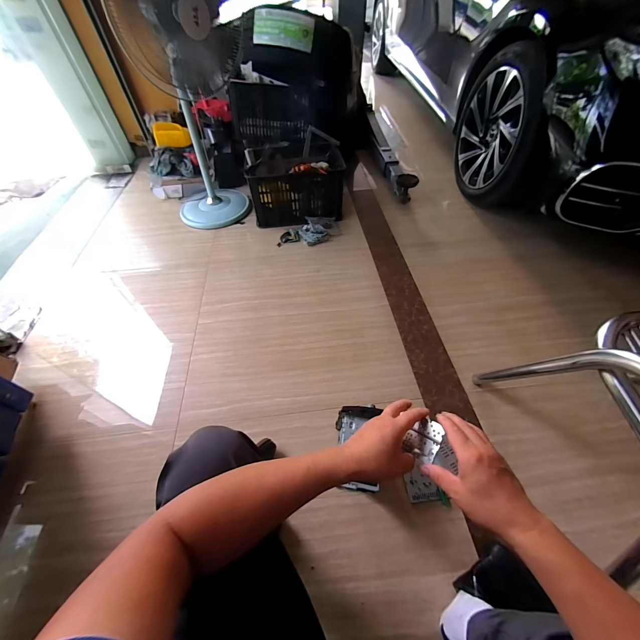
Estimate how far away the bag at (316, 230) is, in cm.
151.4
